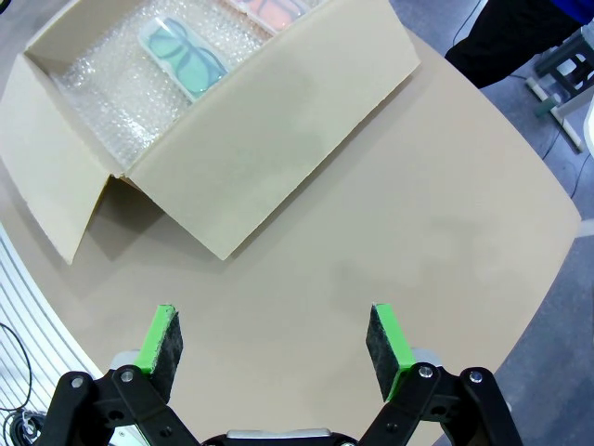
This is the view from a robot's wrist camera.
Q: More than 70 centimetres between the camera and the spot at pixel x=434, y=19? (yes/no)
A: Yes.
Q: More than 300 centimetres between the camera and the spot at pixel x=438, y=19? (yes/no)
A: No.
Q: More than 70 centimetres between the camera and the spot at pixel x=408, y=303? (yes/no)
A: No.
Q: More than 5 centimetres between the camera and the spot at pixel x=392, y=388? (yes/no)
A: Yes.
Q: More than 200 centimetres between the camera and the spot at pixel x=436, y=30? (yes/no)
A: No.
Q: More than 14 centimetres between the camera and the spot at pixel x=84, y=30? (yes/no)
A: Yes.
